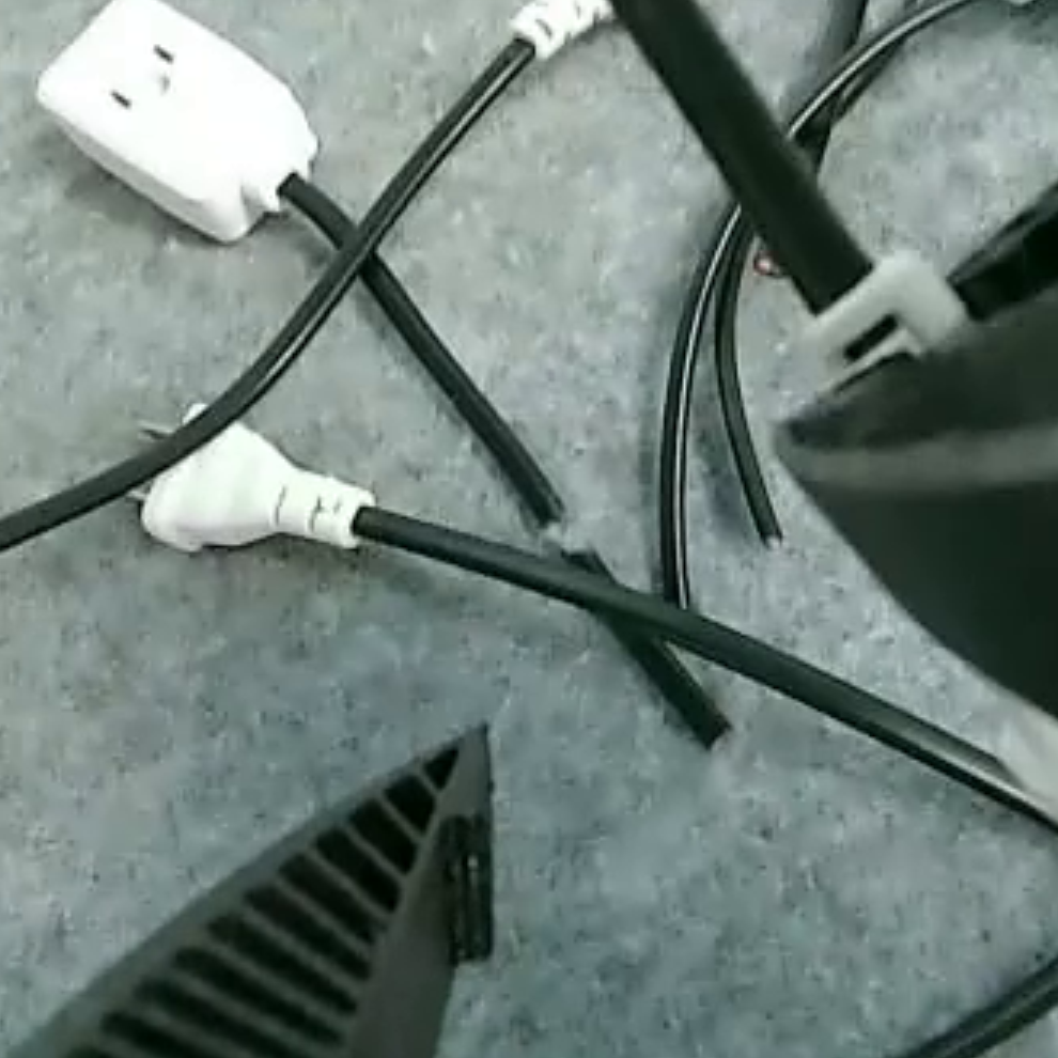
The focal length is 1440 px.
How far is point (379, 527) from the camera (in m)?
0.22
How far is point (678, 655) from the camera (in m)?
0.21
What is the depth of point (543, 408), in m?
0.24
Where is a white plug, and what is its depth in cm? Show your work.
Location: (171, 107)
Edges: (128, 182), (234, 45)
Size in the image = sqrt((234 - 128)^2 + (182 - 45)^2) = 173 px
Real size: about 3.2 cm
Depth = focal length * real size / size in the image = 1440 * 3.2 / 173 = 26.6 cm
